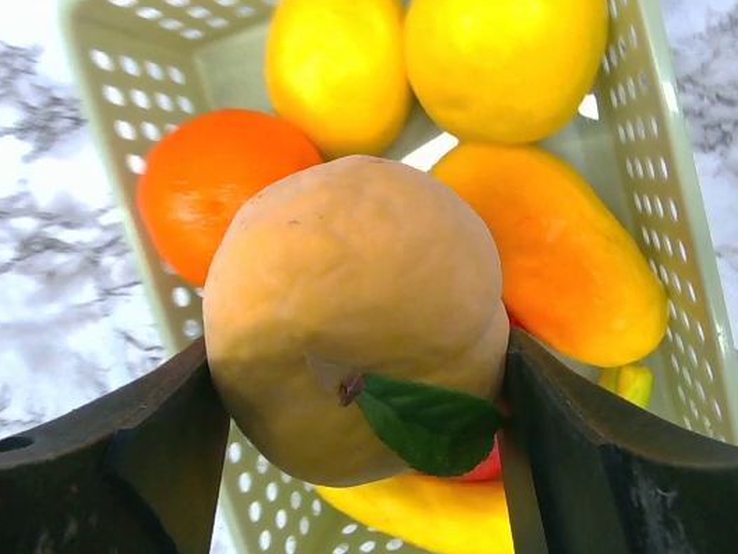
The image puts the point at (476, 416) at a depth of 10 cm.
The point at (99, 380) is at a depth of 36 cm.
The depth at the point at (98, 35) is 23 cm.
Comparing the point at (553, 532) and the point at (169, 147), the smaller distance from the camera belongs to the point at (553, 532).
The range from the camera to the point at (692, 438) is 7 cm.
